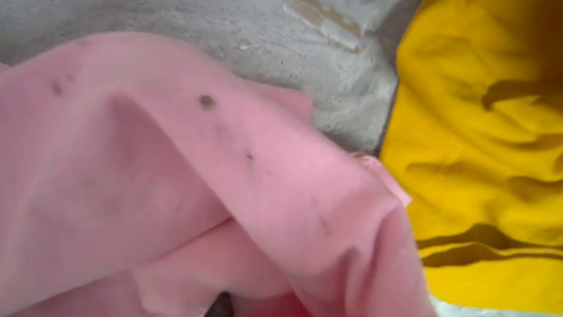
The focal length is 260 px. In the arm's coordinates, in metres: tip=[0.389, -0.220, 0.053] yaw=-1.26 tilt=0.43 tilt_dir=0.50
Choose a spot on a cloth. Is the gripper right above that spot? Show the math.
Cloth: pixel (539, 211)
Going straight down, the gripper lands at: (302, 257)
Gap right in the image ~ 0.101 m
Gap up in the image ~ 0.029 m
Image right, in the arm's axes = (cos(yaw), sin(yaw)) = (cos(-1.26), sin(-1.26)) = (0.306, -0.952)
Image up, in the arm's axes = (-sin(yaw), cos(yaw)) = (0.952, 0.306)
Move = gap right * image right + gap up * image up = 0.101 * (0.306, -0.952) + 0.029 * (0.952, 0.306) = (0.059, -0.087) m
New position = tip + move = (0.389, -0.220) + (0.059, -0.087) = (0.448, -0.307) m
Distance to move = sqrt(0.059**2 + (-0.087)**2) = 0.105 m
Lined up (within 0.02 m)? 0.105 >= 0.02, so no
